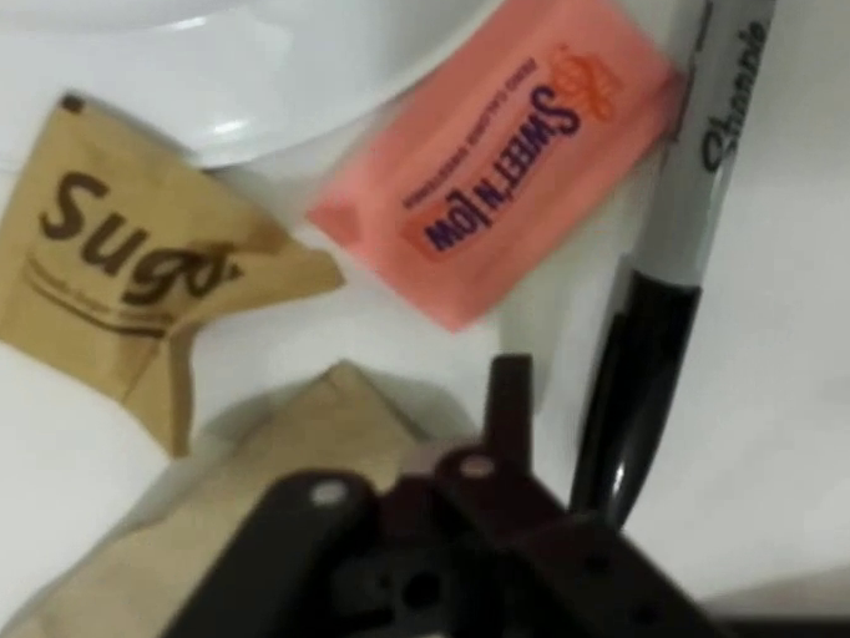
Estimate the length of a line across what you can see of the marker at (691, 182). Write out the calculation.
Physical span ≈ 1.1 cm
Edges: (658, 174), (724, 191)
Span in pixels = √((724 − 658)² + (191 − 174)²) = 68 px
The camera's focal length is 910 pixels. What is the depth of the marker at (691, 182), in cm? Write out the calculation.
Depth = focal length × physical span ÷ span in pixels = 910 × 1.1 ÷ 68 = 14.7 cm
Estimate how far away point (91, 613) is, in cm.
16.6
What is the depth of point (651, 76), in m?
0.151
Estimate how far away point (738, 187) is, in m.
0.160
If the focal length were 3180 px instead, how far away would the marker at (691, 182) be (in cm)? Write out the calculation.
Depth = focal length × physical span ÷ span in pixels = 3180 × 1.1 ÷ 68 = 51.4 cm
